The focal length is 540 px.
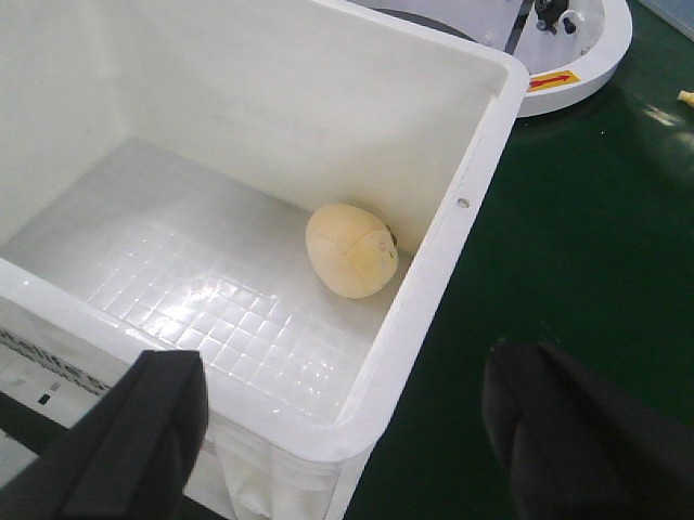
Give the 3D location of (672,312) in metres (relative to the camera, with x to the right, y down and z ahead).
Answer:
(0.285, 0.061, 0.473)

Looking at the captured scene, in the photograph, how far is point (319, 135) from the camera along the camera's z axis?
0.435 metres

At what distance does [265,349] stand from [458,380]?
0.150 meters

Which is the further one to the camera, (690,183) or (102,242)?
(690,183)

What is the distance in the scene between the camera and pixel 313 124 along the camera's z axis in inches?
16.85

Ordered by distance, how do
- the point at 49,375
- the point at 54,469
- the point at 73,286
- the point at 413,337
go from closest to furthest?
the point at 54,469
the point at 413,337
the point at 49,375
the point at 73,286

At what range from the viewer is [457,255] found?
0.781 feet

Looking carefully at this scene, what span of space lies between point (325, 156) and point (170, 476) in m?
0.375

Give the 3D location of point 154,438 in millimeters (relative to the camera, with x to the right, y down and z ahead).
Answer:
(-29, 29, 81)

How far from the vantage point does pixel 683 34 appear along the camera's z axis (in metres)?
0.774

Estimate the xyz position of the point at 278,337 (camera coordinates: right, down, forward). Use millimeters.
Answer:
(-54, 74, 423)

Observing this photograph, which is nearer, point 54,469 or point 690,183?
point 54,469

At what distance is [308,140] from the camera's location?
44.3cm

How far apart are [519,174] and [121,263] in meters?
0.394

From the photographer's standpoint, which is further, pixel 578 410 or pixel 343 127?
pixel 343 127

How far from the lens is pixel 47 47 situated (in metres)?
0.407

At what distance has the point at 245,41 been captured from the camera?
39.4 cm

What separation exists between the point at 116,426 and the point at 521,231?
1.562 ft

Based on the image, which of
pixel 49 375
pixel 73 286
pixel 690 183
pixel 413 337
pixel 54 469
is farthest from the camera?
pixel 690 183

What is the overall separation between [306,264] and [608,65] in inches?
17.66

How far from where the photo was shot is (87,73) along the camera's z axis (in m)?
0.458

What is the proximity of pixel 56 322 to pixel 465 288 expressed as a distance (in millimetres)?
339

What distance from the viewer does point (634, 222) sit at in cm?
53.4
